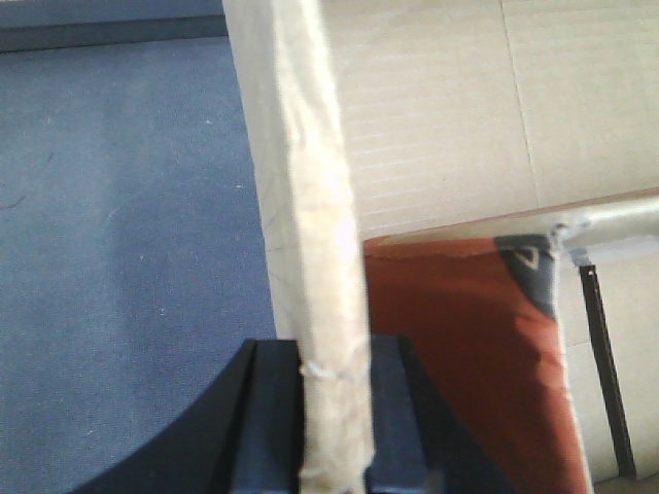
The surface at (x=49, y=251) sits 56cm from the camera.
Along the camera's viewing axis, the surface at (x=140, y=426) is 49cm out.
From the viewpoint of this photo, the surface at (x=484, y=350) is 12cm away.
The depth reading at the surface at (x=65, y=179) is 62cm.
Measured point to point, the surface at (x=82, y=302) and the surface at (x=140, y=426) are 14cm apart.
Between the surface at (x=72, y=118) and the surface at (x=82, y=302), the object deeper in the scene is the surface at (x=72, y=118).
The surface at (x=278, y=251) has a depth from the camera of 12cm.
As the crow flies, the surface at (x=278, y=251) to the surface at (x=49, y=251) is 52cm.
